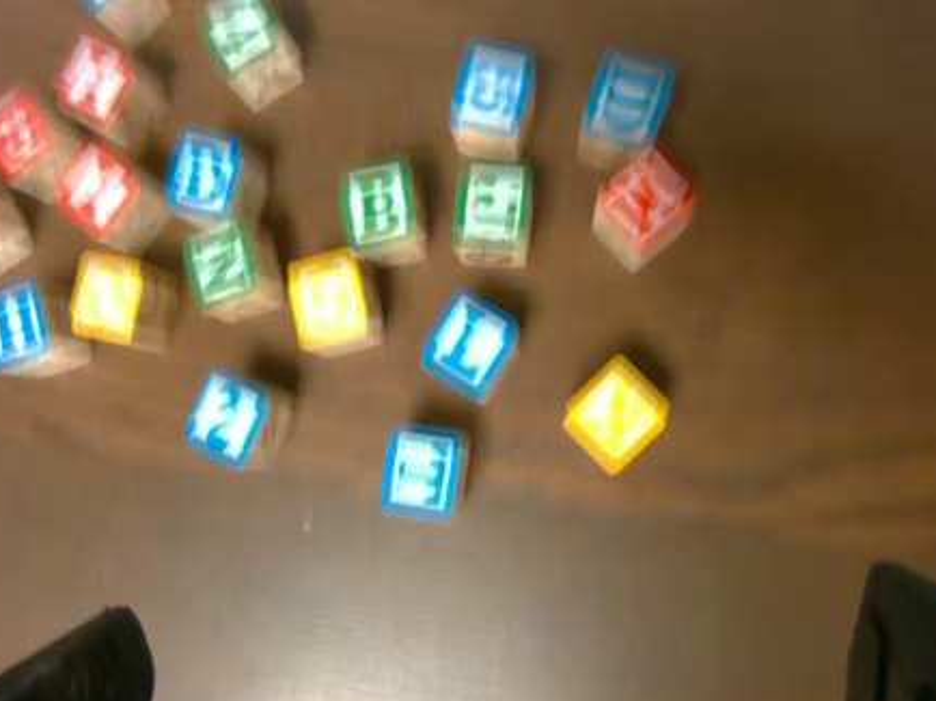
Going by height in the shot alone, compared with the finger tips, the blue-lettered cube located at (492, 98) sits higher.
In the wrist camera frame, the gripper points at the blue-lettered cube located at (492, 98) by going up.
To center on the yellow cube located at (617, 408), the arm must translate right.
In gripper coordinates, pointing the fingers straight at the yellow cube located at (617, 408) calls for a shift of 5.5 cm to the right and 5.4 cm down.
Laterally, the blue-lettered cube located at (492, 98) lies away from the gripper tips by 0.4 cm to the right.
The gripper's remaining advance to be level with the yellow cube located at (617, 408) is 18.0 cm.
